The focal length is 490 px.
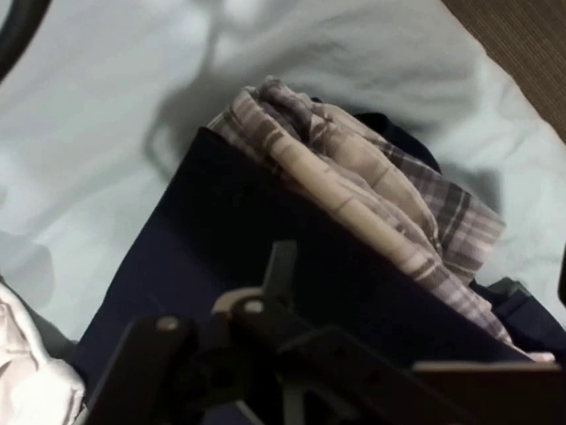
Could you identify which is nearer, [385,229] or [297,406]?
[297,406]

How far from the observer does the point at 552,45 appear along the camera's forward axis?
1117mm

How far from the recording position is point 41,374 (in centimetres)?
33.5

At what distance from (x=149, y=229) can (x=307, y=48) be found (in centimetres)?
16.8

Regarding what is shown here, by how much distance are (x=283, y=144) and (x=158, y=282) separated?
0.11m

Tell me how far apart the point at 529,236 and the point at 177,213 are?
0.25 metres

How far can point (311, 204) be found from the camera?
0.27 m

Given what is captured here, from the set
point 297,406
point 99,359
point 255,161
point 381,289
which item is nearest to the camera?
point 297,406

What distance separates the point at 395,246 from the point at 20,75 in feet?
0.95

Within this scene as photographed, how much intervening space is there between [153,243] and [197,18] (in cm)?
16.7

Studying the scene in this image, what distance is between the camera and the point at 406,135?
0.34 m

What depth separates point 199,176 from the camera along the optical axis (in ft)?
0.94

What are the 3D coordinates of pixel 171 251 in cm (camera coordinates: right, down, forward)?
(-6.4, 2.2, 29.2)

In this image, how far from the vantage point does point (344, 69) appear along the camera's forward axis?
1.149 ft

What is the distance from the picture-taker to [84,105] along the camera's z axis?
0.36 metres

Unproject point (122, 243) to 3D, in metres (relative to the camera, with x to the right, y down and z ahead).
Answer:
(-0.112, 0.022, 0.362)

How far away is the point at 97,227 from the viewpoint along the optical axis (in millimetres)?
364

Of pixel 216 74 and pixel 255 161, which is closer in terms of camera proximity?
pixel 255 161

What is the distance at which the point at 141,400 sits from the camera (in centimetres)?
8.9

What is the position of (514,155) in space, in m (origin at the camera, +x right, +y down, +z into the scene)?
(0.174, -0.043, 0.349)

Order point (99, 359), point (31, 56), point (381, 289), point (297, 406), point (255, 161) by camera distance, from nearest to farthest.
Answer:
point (297, 406) < point (381, 289) < point (255, 161) < point (99, 359) < point (31, 56)

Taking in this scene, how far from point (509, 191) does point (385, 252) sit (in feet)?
0.49
